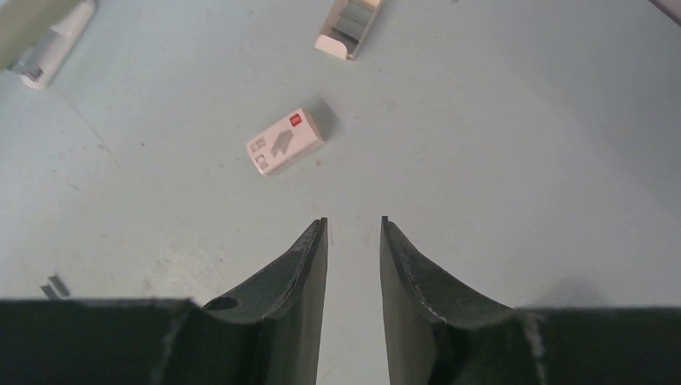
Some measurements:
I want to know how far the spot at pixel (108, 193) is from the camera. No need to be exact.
about 359 mm

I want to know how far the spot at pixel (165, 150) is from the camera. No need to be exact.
about 345 mm

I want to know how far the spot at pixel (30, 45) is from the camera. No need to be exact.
about 347 mm

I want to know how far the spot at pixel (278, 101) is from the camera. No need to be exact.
about 318 mm

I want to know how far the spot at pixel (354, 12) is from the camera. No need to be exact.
about 303 mm

